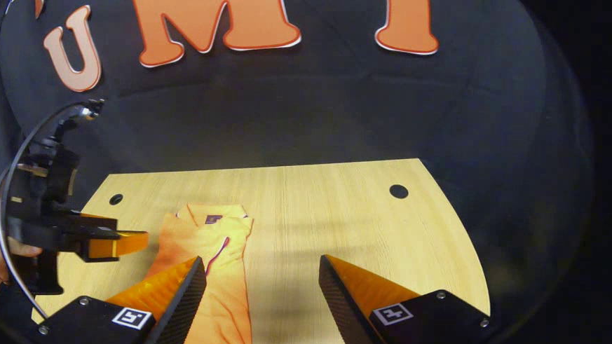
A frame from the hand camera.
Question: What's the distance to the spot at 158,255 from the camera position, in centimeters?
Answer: It's about 37.8 centimeters away.

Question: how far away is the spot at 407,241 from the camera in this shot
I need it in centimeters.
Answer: That's 43.5 centimeters.

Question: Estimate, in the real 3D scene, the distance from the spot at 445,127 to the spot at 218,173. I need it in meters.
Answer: ~0.698 meters

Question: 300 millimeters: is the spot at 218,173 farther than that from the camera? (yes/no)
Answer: Yes

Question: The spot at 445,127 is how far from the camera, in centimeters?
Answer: Approximately 55.1 centimeters.

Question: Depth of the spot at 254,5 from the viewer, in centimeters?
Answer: Depth: 29.9 centimeters.

